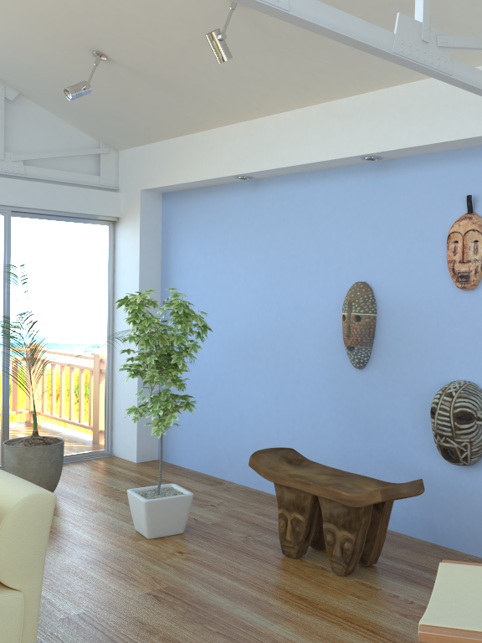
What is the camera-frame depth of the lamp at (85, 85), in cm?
467.4
